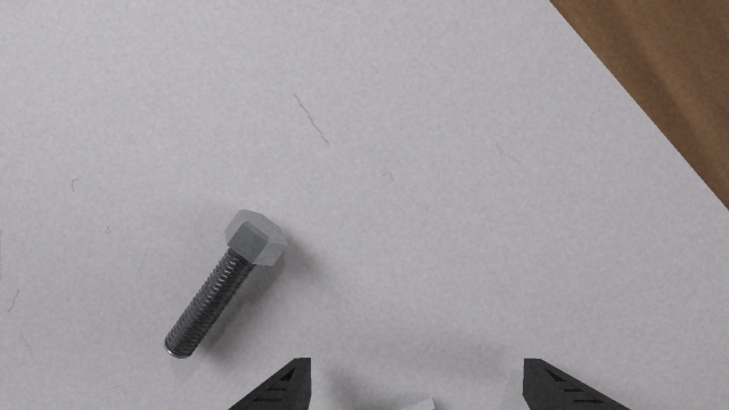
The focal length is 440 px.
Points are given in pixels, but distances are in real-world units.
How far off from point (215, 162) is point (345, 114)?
3.5cm

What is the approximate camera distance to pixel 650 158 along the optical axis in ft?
0.339

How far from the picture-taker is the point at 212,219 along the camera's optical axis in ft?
0.370

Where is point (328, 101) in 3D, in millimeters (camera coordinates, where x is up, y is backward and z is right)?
(25, -107, -9)

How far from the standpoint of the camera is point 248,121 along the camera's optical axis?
109 millimetres

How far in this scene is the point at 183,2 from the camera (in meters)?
0.106

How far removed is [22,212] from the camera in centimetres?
11.6

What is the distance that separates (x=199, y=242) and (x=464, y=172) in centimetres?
6.9

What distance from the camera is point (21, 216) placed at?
117 mm

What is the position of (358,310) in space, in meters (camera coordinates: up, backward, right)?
(-0.027, -0.113, -0.002)

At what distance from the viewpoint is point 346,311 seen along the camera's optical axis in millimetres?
113

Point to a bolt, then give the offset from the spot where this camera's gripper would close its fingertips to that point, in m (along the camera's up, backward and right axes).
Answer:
[228,276], offset (0.025, 0.003, -0.045)

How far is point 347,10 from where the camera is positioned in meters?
0.104

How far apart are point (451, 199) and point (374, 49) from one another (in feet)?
0.133

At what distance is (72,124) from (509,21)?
111mm
